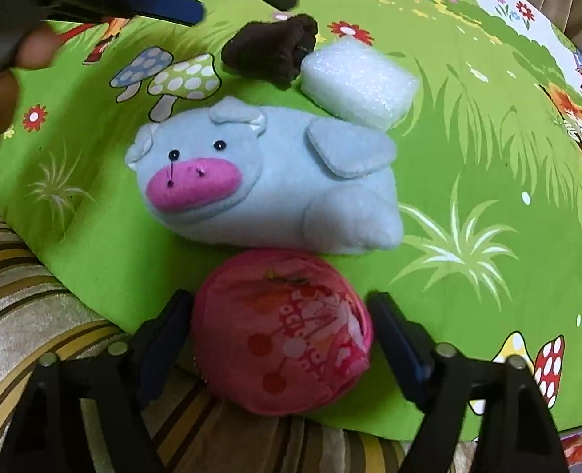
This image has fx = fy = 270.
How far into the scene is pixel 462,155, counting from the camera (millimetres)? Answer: 145 mm
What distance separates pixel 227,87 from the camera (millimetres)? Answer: 150 mm
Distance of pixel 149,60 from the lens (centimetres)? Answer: 16.2 cm
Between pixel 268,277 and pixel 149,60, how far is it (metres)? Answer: 0.194 m
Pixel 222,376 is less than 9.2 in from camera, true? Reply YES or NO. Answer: YES
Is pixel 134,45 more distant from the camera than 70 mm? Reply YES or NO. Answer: YES
